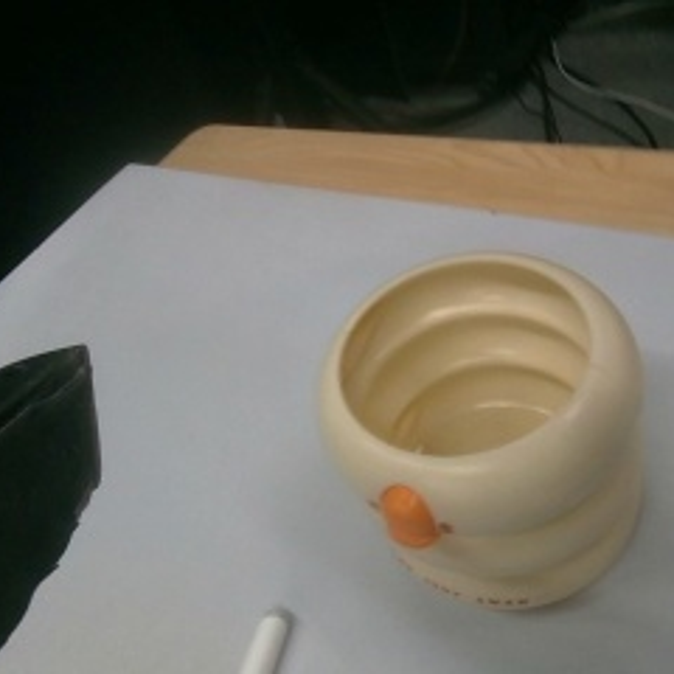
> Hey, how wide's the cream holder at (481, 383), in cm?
9.2 centimetres
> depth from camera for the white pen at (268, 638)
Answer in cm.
24.3 centimetres
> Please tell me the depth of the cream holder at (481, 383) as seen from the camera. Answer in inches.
9.3 inches
